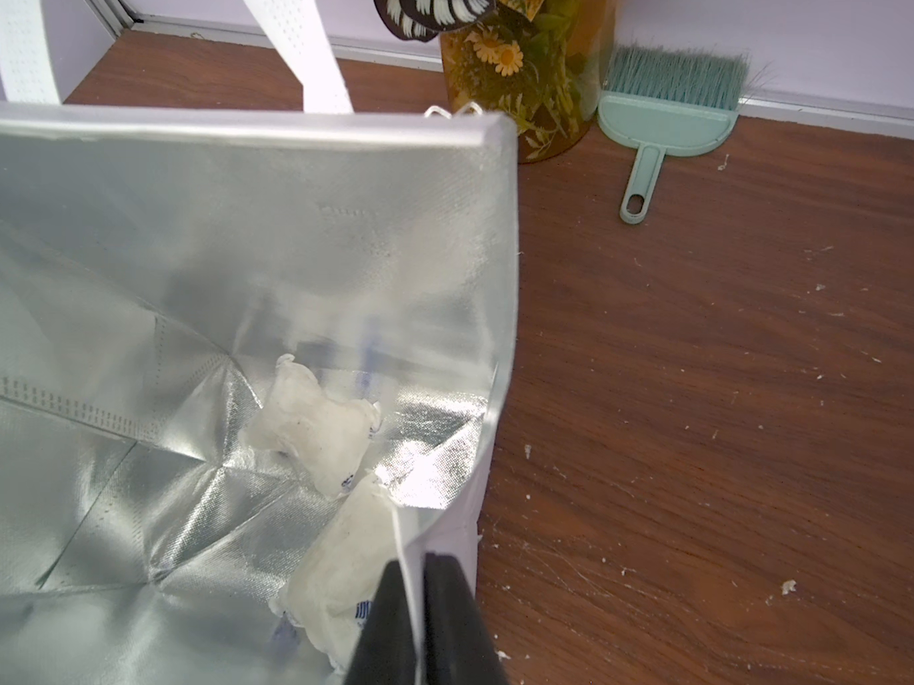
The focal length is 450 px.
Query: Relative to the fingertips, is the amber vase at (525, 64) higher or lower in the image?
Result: higher
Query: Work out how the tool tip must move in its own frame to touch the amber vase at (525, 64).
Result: 0.093 m right, then 0.105 m up, then 0.343 m forward
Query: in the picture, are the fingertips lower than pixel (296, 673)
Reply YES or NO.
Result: NO
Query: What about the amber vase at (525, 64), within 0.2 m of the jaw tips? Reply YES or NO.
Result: NO
